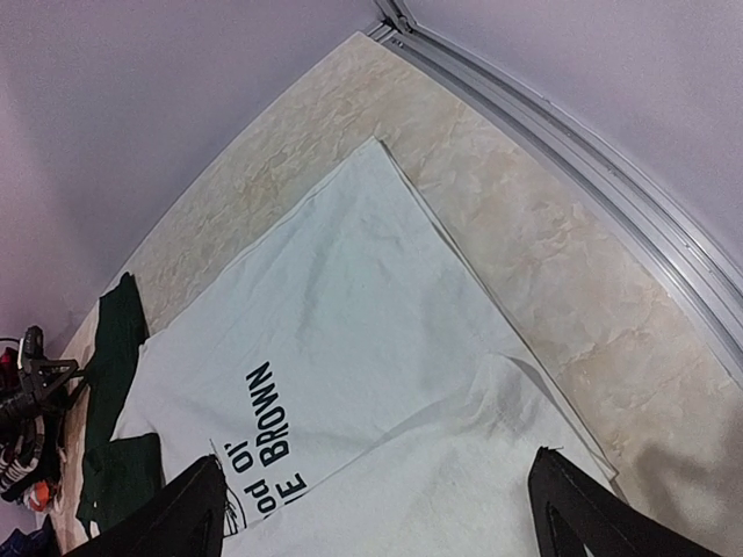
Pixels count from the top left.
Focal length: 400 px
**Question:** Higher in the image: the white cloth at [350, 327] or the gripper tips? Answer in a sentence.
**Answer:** In the image, the white cloth at [350, 327] appears higher than the gripper tips.

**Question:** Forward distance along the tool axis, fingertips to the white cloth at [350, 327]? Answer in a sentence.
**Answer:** The remaining forward travel before the fingers are even with the white cloth at [350, 327] is 7.4 inches.

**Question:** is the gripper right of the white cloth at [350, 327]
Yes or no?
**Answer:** Yes

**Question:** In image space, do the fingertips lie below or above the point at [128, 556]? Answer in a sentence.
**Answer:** The fingertips appear above the point at [128, 556] in the photo.

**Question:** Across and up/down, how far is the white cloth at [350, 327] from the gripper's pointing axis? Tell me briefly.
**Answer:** Go 0.7 inches to the left and 2.7 inches down.

